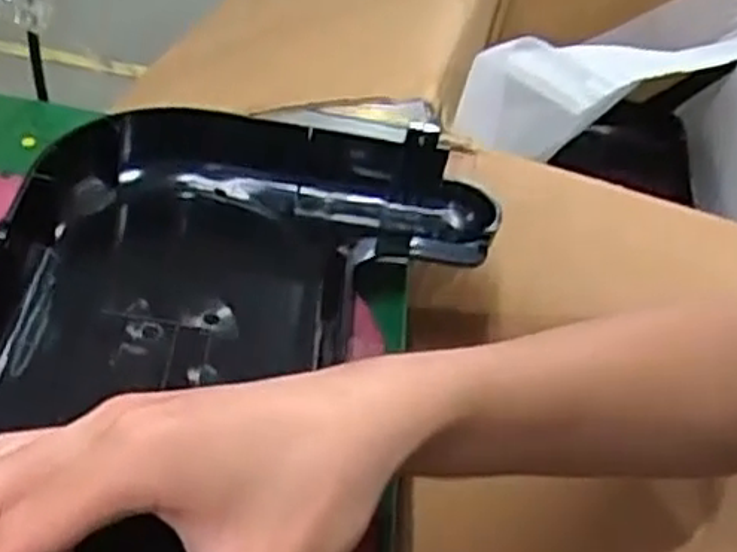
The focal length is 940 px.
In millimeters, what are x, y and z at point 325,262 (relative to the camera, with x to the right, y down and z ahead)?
(-20, -6, 437)

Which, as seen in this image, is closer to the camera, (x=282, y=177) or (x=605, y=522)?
(x=282, y=177)

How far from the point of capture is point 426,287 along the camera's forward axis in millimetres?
503

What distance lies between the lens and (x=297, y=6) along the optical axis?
802mm

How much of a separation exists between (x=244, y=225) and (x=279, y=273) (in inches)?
1.38

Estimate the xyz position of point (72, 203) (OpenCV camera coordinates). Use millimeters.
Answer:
(-133, -33, 410)

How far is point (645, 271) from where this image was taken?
1.649ft

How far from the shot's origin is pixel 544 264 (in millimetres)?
502

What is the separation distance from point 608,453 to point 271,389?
147mm

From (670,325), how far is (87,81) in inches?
70.51

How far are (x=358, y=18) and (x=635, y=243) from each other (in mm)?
406

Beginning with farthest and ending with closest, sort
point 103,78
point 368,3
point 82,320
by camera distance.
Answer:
point 103,78 → point 368,3 → point 82,320

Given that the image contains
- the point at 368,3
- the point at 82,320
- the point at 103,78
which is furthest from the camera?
the point at 103,78

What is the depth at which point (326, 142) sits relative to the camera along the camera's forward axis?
0.454m

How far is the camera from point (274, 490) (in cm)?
27.1

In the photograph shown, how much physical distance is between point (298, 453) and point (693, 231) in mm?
295

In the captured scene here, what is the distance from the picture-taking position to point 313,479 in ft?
0.905

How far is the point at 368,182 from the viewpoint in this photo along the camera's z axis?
18.42 inches

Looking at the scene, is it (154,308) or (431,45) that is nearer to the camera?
(154,308)

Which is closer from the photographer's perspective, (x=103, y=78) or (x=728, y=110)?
(x=728, y=110)

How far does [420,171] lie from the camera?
1.519ft

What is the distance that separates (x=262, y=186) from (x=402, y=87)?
0.492 m

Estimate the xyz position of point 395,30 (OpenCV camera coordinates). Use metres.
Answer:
(0.023, -0.219, 0.844)
